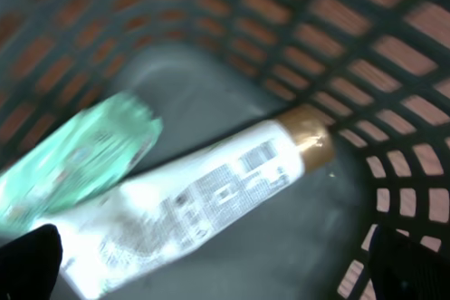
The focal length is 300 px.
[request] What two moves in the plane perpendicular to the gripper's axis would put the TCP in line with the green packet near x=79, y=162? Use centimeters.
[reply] Left 9.0cm, down 3.2cm.
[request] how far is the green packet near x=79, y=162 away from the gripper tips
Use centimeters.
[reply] 14.1cm.
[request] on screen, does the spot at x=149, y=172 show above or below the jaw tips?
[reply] Above.
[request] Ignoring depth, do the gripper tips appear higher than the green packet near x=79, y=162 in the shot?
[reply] No.
